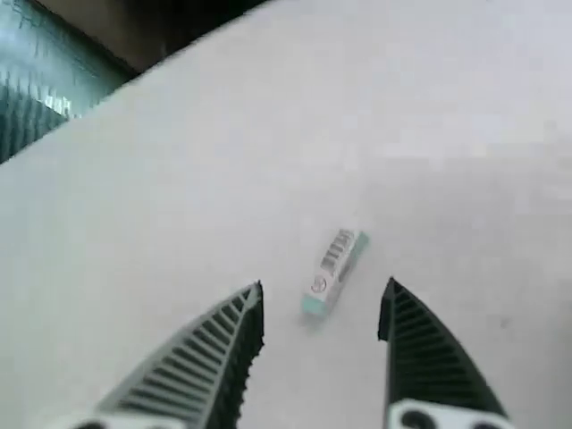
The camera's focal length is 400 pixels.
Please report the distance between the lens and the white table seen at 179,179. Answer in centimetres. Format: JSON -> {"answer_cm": 34.4}
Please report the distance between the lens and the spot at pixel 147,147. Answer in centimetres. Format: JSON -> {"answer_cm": 37.6}
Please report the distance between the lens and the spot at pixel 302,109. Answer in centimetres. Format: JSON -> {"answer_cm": 31.9}
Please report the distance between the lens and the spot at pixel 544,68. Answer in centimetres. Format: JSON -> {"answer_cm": 25.3}
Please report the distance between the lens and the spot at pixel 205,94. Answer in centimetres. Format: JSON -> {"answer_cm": 37.1}
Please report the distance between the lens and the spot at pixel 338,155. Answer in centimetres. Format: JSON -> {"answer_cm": 28.9}
